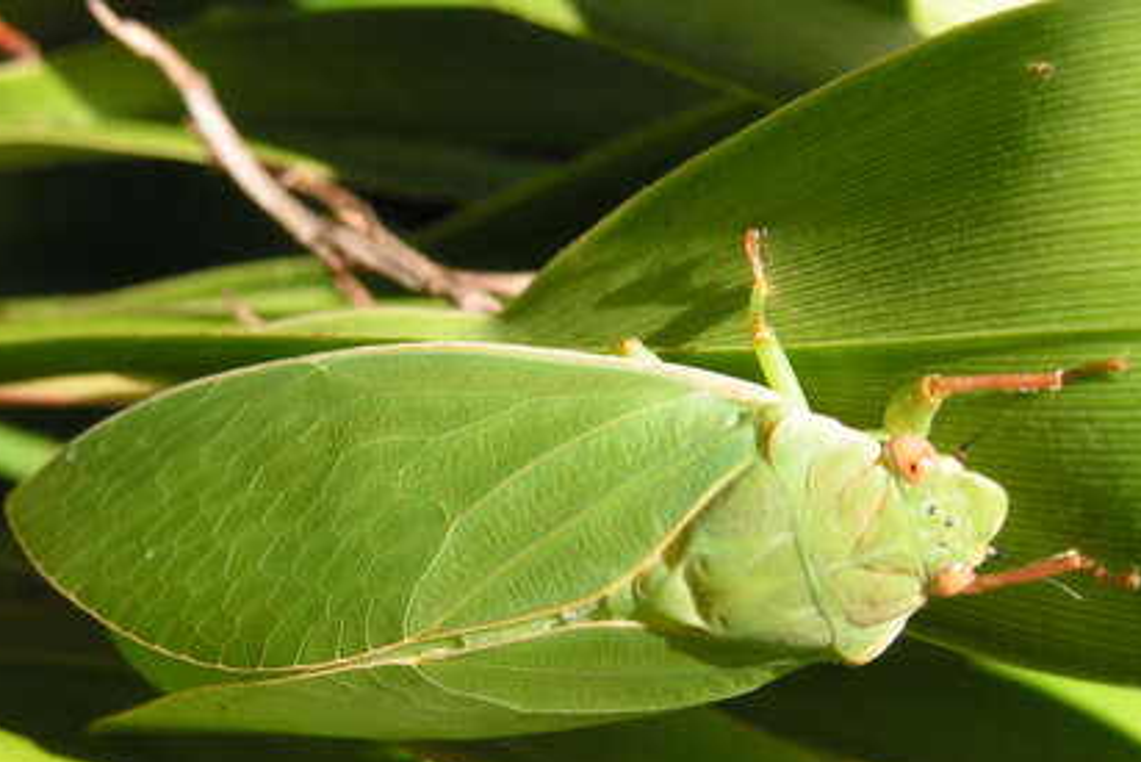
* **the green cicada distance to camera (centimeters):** 10
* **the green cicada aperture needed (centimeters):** 2
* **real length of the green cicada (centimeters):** 5
